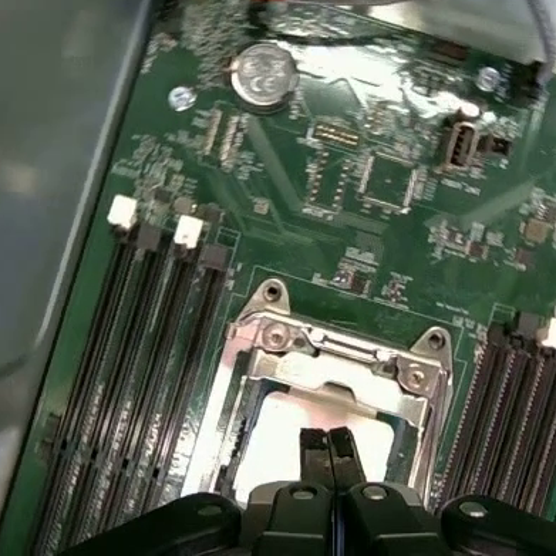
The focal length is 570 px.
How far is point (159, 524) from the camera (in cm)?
9.2
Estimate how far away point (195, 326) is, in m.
0.179
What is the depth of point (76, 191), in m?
0.170
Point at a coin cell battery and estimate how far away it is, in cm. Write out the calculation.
Pixel: (265, 74)
Edge pixels: (242, 51), (288, 102)
Span in pixels = √((288 - 242)² + (102 - 51)²) = 69 px
Real span ≈ 2.2 cm
Distance from the camera = focal length × real span / span in pixels = 570 × 2.2 / 69 = 18.2 cm
